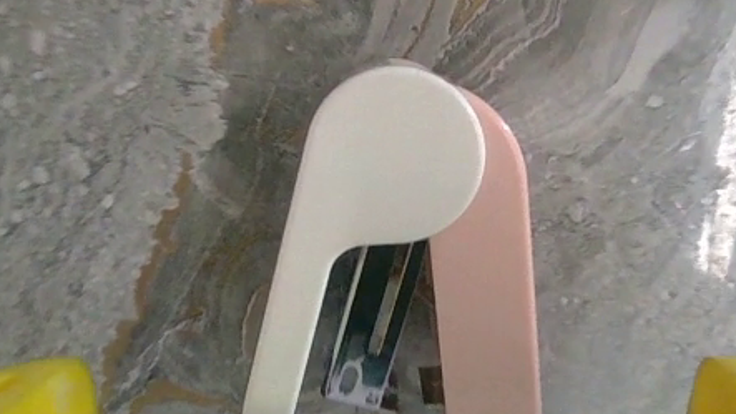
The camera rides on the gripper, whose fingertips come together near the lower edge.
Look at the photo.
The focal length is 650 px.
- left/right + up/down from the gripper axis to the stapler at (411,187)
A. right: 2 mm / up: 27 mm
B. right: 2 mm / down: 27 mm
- A.
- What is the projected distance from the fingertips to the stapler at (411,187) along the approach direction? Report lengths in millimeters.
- 13 mm
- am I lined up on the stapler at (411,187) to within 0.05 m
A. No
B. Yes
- B.
